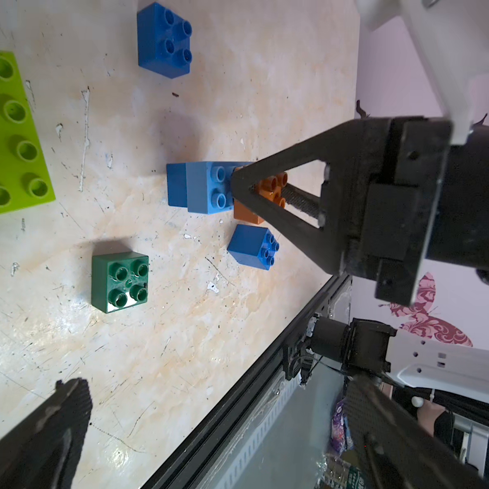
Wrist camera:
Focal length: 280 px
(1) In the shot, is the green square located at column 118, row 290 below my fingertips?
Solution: no
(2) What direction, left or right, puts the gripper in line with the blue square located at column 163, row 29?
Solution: left
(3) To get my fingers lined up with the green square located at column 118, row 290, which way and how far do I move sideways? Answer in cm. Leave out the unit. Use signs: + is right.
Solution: -6.1
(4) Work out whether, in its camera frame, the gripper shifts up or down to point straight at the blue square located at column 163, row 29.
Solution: up
